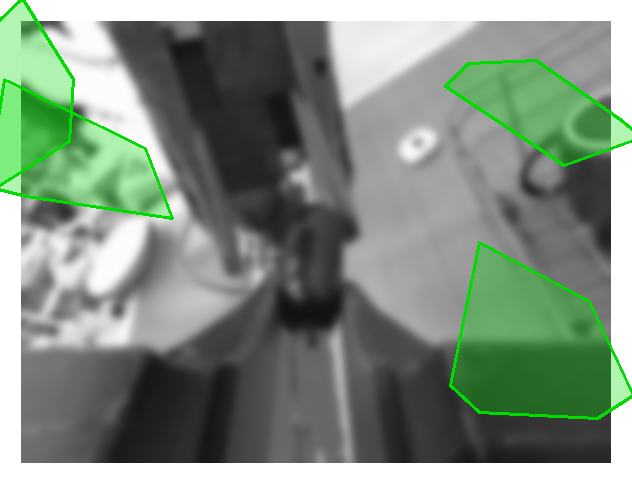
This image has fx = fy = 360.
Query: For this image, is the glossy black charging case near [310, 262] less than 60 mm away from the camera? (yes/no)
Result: No
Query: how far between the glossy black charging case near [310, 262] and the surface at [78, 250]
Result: 2842 mm
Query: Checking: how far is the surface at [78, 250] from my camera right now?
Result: 2448 mm
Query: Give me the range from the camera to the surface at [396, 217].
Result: 490 mm
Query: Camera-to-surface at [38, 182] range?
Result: 3793 mm
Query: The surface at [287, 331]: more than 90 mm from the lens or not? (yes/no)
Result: Yes
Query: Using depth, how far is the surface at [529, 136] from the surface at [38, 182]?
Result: 4684 mm
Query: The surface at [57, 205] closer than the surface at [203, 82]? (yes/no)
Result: No
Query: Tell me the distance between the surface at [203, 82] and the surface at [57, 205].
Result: 3865 mm
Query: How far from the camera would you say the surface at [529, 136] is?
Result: 435 mm
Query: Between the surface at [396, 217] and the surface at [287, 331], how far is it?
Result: 388 mm
